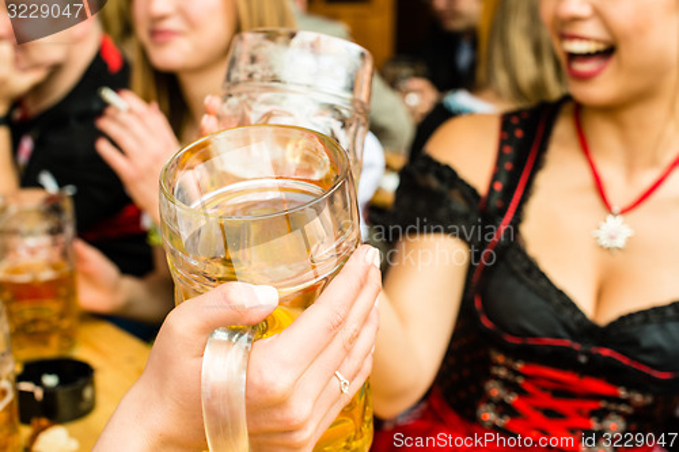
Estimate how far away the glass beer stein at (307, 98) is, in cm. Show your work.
Edge pixels: (223, 85), (368, 117)
Actual span: about 14.9 cm
Span in pixels = sqrt((368 - 223)^2 + (117 - 85)^2) = 148 px
Focal length: about 670 px
Distance from the camera = focal length * actual span / span in pixels = 670 * 14.9 / 148 = 67.5 cm
